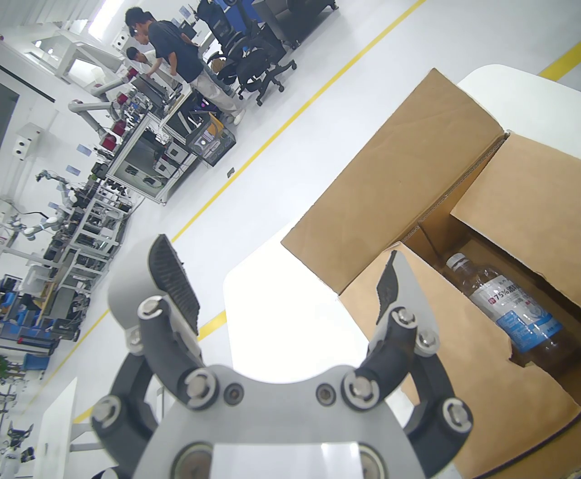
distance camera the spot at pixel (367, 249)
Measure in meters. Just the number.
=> 0.30
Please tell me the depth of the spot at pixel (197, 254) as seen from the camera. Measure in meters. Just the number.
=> 2.19
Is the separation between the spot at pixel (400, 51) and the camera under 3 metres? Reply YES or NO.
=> YES
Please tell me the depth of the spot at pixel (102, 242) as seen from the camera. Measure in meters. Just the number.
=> 4.13
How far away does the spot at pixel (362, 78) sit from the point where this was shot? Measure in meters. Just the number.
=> 1.67
